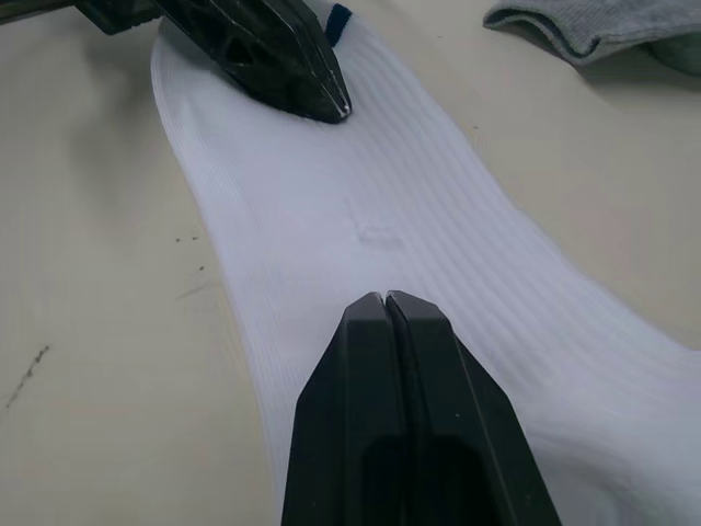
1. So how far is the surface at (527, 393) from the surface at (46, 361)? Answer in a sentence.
Taking depth into account, the surface at (527, 393) and the surface at (46, 361) are 117 millimeters apart.
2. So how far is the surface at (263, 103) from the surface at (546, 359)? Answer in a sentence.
Taking depth into account, the surface at (263, 103) and the surface at (546, 359) are 111 millimeters apart.
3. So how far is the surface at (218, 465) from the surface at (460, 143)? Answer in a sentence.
Taking depth into account, the surface at (218, 465) and the surface at (460, 143) are 109 millimeters apart.
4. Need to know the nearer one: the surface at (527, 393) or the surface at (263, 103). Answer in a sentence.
Of the surface at (527, 393) and the surface at (263, 103), the lower depth value goes to the surface at (527, 393).
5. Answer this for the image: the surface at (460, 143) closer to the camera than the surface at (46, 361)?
No.
